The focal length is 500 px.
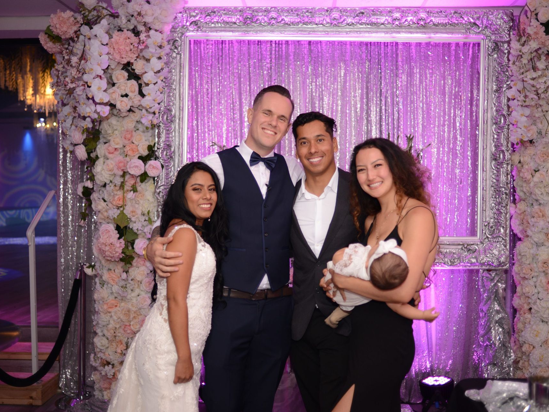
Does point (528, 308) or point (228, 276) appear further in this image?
point (528, 308)

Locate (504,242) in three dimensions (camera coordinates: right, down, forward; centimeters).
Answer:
(168, 27, 361)

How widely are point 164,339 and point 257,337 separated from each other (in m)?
0.50

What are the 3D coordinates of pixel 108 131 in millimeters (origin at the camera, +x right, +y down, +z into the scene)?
(-1159, -519, 3506)

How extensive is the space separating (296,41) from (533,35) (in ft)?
5.47

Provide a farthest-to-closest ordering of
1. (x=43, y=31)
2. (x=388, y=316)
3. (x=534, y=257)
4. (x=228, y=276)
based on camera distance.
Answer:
(x=43, y=31) → (x=534, y=257) → (x=228, y=276) → (x=388, y=316)

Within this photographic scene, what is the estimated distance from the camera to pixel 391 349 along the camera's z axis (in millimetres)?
1944

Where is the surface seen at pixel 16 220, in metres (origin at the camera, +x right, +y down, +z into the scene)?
(-6.11, 0.35, 11.96)

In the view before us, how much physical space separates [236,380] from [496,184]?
2.39m

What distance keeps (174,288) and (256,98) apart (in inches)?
44.7

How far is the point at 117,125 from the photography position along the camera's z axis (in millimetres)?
3510

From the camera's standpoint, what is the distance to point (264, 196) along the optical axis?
251 cm

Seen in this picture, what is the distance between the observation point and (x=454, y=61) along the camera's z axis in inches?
150

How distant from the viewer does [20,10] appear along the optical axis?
4312 millimetres

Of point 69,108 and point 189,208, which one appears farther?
point 69,108

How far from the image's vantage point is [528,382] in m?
1.35

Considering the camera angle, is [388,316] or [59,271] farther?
[59,271]

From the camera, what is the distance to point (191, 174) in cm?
233

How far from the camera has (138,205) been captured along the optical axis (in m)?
3.51

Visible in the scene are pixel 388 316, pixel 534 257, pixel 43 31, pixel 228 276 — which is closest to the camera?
pixel 388 316

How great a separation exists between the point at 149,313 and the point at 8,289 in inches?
202

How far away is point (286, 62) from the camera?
3.88 meters

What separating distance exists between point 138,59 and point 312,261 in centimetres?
201
